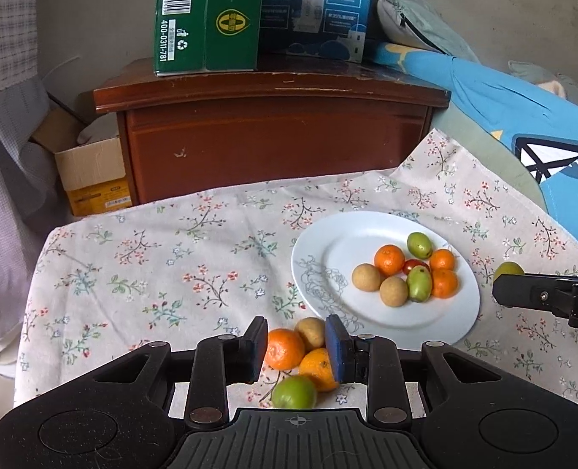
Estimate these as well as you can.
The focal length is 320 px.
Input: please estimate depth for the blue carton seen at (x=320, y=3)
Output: about 19.0 inches
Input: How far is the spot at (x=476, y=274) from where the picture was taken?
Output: about 13.3 inches
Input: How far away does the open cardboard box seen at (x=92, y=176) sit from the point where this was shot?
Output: about 17.5 inches
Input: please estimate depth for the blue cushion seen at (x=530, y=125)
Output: about 11.8 inches
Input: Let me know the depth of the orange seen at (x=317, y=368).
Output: about 8.3 inches
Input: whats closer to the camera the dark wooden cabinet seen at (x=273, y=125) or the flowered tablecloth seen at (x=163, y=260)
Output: the flowered tablecloth
